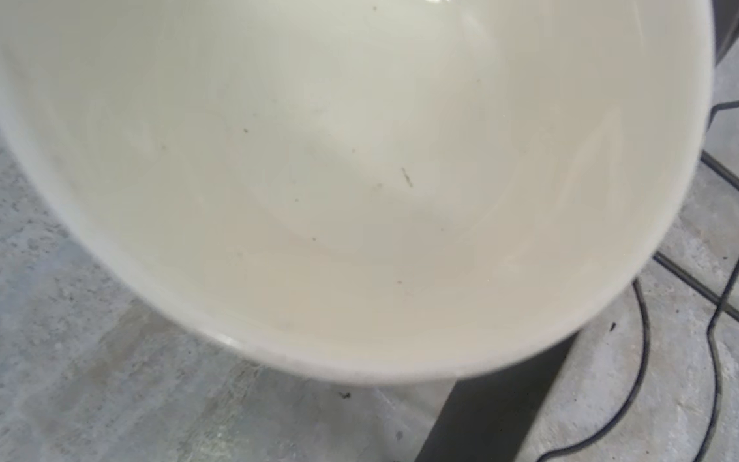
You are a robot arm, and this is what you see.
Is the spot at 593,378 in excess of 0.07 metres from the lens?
yes
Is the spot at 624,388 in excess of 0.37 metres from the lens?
no
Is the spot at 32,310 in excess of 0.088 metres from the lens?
yes
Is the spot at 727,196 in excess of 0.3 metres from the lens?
no
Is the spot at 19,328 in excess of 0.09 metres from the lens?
yes
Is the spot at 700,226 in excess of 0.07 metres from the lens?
yes
